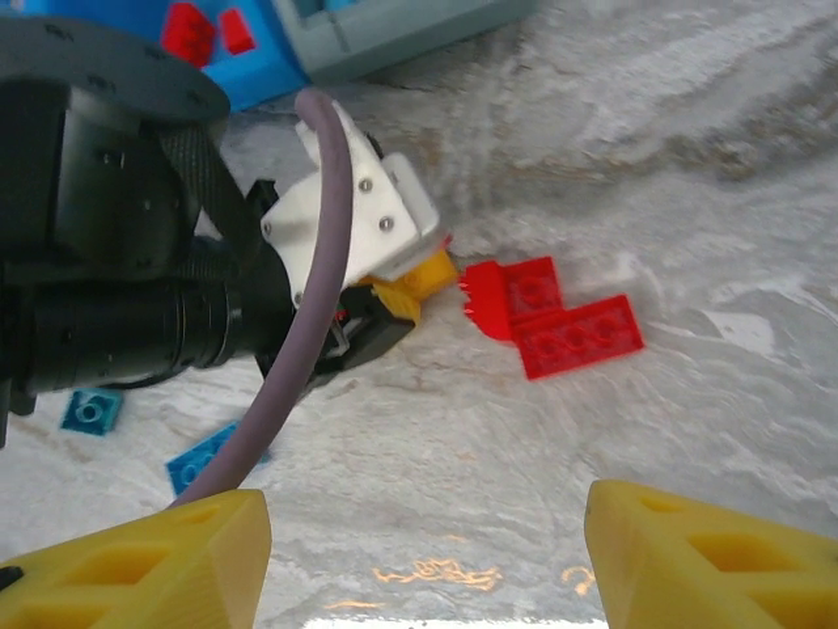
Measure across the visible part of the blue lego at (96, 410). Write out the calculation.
True size ≈ 3.7 cm
Edge pixels: (69, 405), (116, 415)
Size in pixels = √((116 - 69)² + (415 - 405)²) = 48 px
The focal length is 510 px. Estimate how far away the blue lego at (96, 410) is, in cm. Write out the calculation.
Distance from the camera = focal length × true size / size in pixels = 510 × 3.7 / 48 = 39.3 cm
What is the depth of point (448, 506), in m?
0.303
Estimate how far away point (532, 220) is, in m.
0.319
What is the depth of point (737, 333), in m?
0.272
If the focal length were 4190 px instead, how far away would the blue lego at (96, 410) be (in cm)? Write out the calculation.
Distance from the camera = focal length × true size / size in pixels = 4190 × 3.7 / 48 = 323.0 cm
